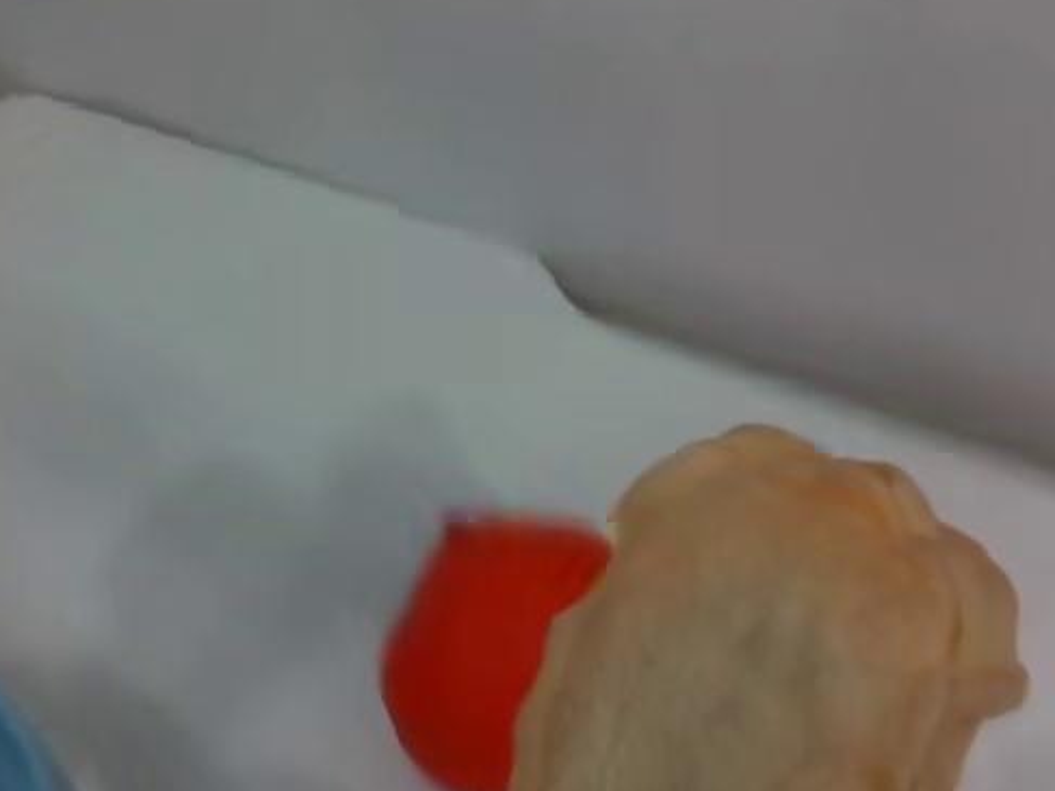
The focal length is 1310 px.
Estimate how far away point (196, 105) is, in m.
0.645
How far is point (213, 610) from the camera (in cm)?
46.4
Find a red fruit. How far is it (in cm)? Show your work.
Pixel: (464, 653)
Opposite edges: (422, 770), (534, 518)
Apparent size = √((534 - 422)² + (770 - 518)²) = 276 px
True size ≈ 7.8 cm
Distance = focal length × true size / apparent size = 1310 × 7.8 / 276 = 37.0 cm
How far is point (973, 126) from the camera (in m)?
0.382
